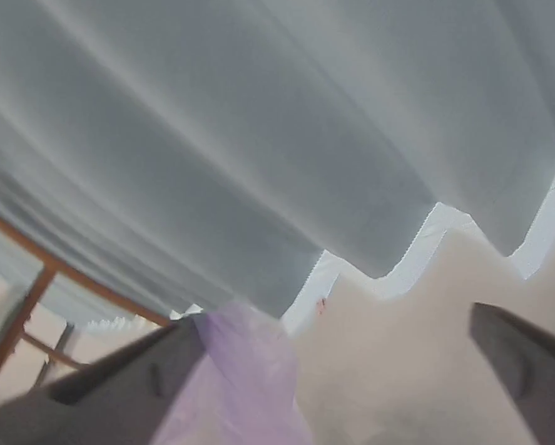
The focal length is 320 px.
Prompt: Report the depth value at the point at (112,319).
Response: Approximately 1538 millimeters.

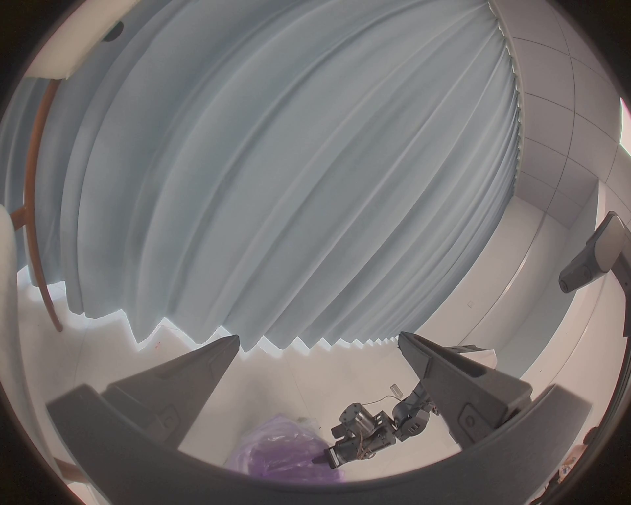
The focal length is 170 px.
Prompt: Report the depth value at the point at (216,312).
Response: Approximately 439 millimeters.

